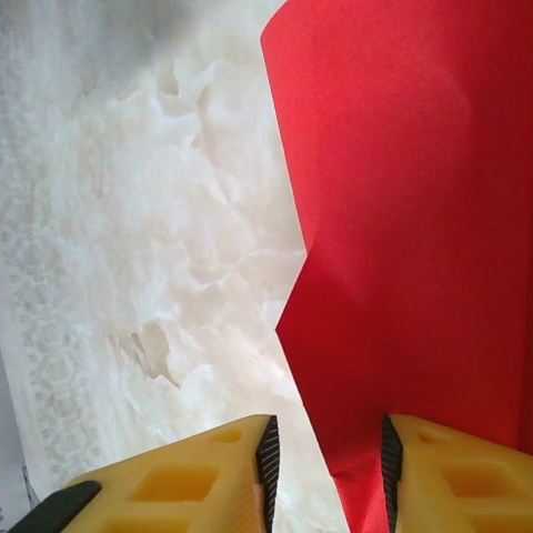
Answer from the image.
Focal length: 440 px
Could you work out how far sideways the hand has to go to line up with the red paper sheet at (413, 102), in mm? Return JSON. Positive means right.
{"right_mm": 14}
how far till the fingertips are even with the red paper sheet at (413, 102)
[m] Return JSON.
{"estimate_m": 0.011}
